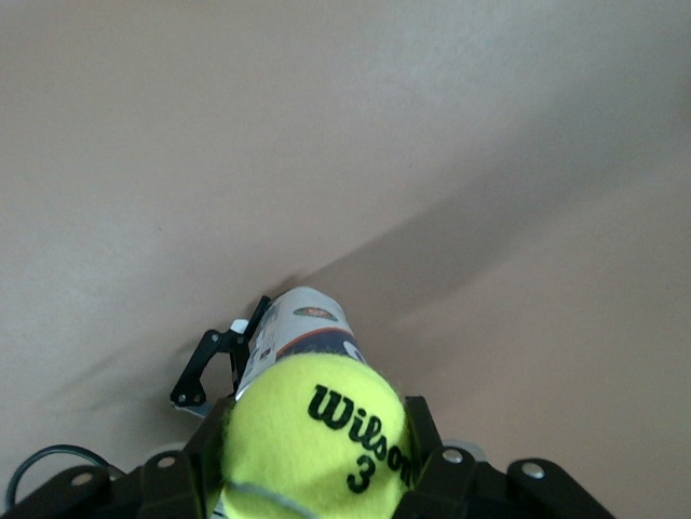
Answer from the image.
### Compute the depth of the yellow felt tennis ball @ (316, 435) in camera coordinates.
Looks like 11.7 centimetres.

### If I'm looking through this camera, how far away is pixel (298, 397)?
12.4 centimetres.

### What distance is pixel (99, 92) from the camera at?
Roughly 33.7 centimetres from the viewpoint.

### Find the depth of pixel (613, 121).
Roughly 36.8 centimetres.

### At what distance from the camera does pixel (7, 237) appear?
Approximately 35.5 centimetres.

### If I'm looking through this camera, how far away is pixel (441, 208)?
The camera is 37.5 centimetres from pixel (441, 208).

